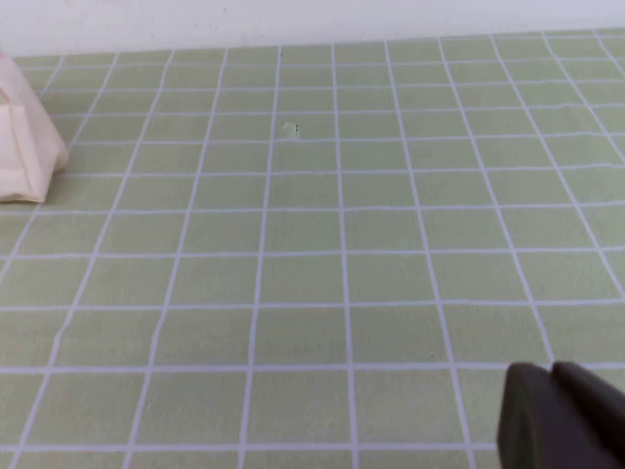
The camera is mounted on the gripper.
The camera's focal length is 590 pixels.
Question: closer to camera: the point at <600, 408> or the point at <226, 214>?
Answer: The point at <600, 408> sits closer.

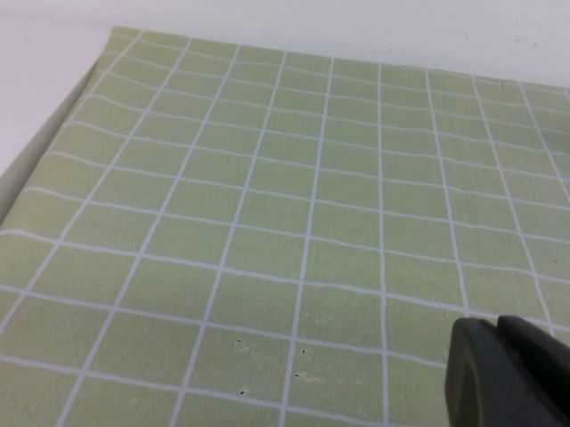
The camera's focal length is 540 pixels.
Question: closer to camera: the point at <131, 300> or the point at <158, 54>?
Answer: The point at <131, 300> sits closer.

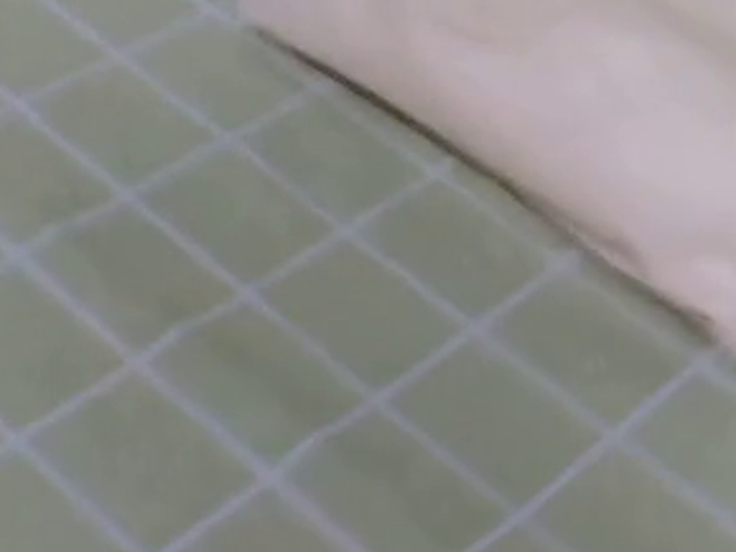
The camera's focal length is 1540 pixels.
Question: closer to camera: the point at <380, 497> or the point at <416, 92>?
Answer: The point at <380, 497> sits closer.

